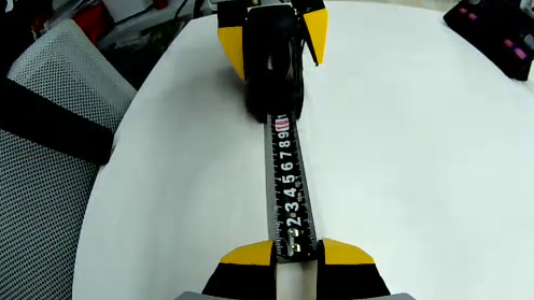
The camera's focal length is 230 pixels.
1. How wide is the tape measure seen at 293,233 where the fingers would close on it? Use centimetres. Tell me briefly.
Looks like 2.7 cm.
